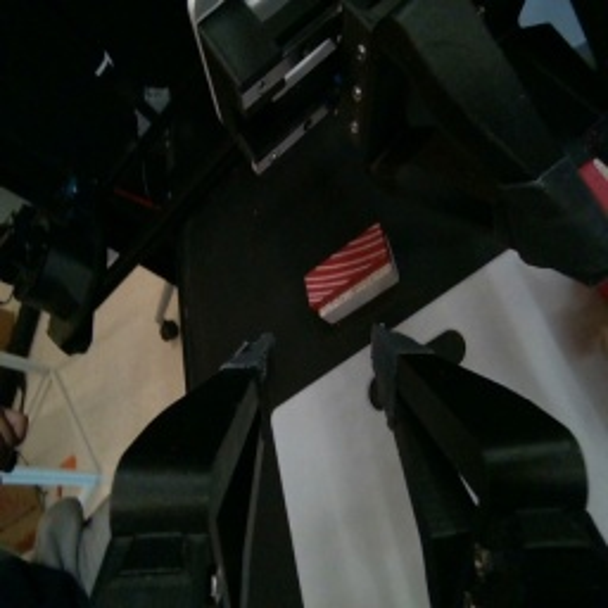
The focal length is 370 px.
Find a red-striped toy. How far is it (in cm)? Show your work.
Pixel: (350, 269)
Edge pixels: (309, 304), (390, 250)
Apparent span = sqrt((390 - 309)^2 + (304 - 250)^2) = 97 px
Real span ≈ 7.6 cm
Depth = focal length * real span / apparent span = 370 * 7.6 / 97 = 29.0 cm
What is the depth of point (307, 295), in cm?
32.3
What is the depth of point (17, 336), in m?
2.18
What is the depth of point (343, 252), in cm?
31.7
